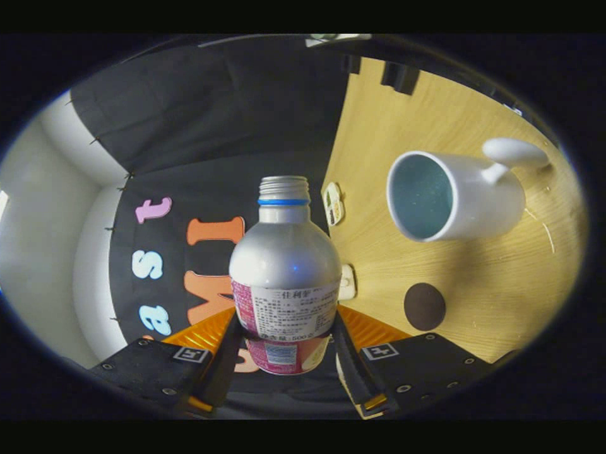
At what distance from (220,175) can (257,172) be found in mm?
185

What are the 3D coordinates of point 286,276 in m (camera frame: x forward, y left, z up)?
(0.090, 0.007, -0.026)

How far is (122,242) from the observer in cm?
87.5

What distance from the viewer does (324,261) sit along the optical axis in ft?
0.326

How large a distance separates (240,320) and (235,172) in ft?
3.114

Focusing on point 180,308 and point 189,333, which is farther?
point 180,308

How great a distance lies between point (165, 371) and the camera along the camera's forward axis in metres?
0.045

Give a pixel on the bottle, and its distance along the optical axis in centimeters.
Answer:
(285, 272), 9.1 centimeters

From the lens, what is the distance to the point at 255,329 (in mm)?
100

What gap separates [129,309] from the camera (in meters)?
0.772

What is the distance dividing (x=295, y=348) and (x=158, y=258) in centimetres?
108.0

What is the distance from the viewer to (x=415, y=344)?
6.7 cm

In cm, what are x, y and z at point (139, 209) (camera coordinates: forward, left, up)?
(92.7, 94.5, 13.1)

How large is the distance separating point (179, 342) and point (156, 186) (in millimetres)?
1198

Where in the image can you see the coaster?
(424, 306)

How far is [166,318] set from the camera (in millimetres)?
792

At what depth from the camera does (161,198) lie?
950 mm

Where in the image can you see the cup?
(454, 195)

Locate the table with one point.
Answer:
(476, 296)

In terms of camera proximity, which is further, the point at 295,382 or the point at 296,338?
the point at 295,382
